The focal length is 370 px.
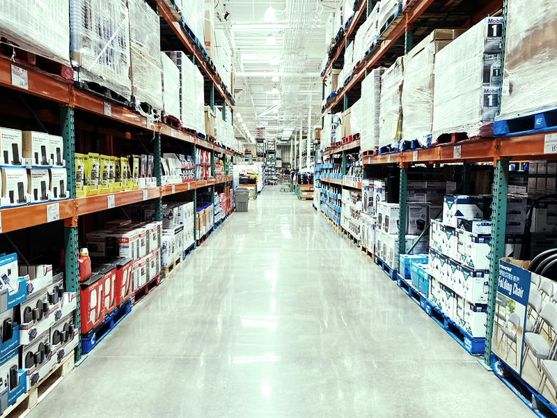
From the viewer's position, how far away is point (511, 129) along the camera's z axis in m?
2.55

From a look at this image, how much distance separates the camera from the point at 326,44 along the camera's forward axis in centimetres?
1056

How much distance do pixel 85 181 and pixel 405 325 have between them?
10.1 ft

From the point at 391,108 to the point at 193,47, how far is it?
3266 mm

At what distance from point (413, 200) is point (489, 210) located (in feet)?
5.76

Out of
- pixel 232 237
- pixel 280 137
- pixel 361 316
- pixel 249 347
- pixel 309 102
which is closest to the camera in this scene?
pixel 249 347

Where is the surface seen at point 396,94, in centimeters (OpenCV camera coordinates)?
(142, -138, 457)

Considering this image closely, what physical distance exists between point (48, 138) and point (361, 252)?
5434mm

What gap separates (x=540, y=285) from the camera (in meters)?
2.24

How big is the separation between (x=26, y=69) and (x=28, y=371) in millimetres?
1740

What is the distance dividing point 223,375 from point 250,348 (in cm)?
44

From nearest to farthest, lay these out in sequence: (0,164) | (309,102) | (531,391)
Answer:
(0,164), (531,391), (309,102)

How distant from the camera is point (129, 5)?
330 cm

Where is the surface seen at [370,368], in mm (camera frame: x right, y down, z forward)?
(671, 1165, 2750)

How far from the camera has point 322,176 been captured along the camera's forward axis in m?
12.4

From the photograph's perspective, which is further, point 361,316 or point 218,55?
point 218,55

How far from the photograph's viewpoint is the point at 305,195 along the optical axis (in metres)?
18.7

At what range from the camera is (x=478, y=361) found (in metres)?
2.89

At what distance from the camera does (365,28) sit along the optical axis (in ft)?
20.0

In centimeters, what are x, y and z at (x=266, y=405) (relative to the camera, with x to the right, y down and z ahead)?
(-8, 120, 230)

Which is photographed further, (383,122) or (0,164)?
(383,122)

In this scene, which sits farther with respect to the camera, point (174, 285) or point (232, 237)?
point (232, 237)

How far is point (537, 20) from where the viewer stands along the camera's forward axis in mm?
2161
